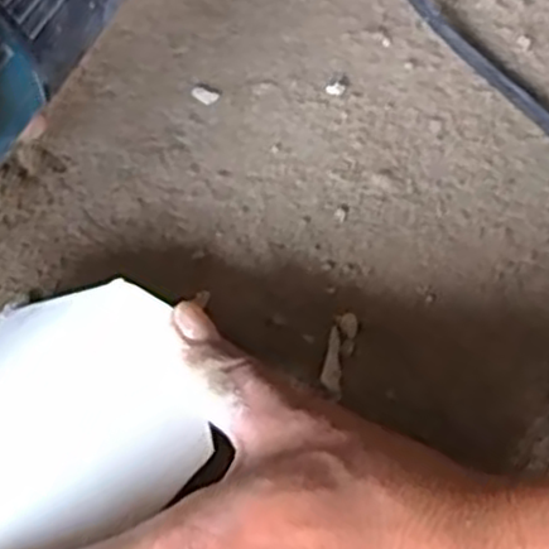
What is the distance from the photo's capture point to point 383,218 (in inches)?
14.42

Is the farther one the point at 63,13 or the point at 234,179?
the point at 234,179

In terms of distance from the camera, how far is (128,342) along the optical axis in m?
0.304

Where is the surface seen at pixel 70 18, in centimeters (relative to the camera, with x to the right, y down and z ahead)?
(-6.6, -8.3, 28.2)

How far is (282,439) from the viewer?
0.260 m

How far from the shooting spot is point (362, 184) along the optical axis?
0.376 meters

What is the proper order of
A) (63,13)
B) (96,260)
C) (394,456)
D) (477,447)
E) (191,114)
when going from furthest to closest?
(191,114) → (96,260) → (477,447) → (63,13) → (394,456)

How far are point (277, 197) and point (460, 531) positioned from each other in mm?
178

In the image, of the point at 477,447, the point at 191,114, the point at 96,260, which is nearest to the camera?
the point at 477,447

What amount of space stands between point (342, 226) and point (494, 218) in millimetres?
61

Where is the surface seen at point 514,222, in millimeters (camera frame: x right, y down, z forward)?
(94, -21, 370)

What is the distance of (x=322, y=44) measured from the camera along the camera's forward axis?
1.382 ft

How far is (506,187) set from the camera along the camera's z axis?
0.380 meters

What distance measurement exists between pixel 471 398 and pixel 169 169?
0.151 m

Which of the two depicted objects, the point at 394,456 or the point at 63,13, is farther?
the point at 63,13

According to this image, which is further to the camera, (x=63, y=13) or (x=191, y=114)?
(x=191, y=114)

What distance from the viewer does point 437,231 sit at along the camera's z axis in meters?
0.365

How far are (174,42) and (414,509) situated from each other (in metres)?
0.265

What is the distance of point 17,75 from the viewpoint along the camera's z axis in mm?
270

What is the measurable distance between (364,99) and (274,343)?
5.28 inches

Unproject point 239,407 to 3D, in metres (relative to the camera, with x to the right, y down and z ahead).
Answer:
(-0.011, 0.041, 0.274)

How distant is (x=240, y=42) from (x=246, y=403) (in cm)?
20.8

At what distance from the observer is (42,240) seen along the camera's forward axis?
0.350 m
